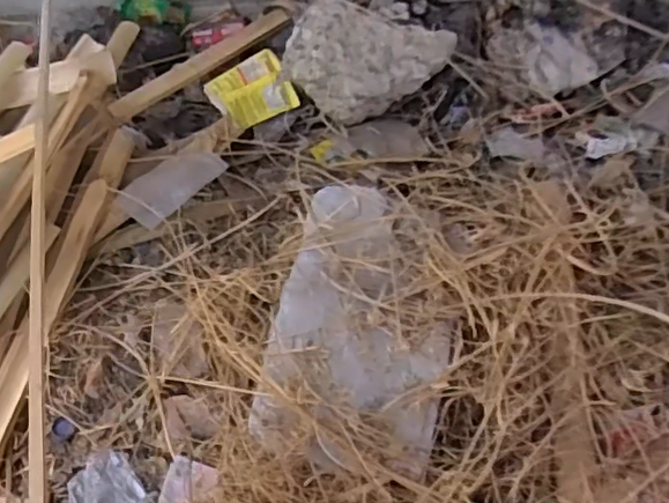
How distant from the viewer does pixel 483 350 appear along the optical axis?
2.481ft

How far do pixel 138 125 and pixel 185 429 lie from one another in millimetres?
507

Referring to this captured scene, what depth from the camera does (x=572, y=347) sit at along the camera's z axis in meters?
0.781

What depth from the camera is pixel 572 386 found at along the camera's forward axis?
0.779 m

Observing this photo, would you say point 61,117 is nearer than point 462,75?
Yes

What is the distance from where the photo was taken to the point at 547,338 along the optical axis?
2.652 ft

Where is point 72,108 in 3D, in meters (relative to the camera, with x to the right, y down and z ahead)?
(-0.337, -0.184, 0.836)

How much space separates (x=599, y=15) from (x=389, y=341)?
719 millimetres

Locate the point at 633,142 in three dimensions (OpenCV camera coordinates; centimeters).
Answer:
(39.9, -13.8, 108.9)

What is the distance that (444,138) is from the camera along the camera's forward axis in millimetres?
1076

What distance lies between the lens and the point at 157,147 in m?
1.019

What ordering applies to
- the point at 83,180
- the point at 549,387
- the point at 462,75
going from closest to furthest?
the point at 549,387, the point at 83,180, the point at 462,75

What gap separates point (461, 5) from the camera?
1178mm

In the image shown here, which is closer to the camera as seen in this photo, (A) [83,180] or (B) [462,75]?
(A) [83,180]

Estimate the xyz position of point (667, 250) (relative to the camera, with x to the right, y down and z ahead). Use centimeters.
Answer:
(39.2, 1.1, 94.0)

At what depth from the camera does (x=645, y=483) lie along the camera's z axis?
2.269 feet

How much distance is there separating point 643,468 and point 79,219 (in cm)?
70.4

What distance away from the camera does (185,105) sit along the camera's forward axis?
1089mm

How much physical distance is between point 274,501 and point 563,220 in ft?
1.562

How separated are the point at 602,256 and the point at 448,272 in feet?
0.705

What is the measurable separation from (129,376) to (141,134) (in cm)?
40.6

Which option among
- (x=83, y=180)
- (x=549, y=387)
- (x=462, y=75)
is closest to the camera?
(x=549, y=387)
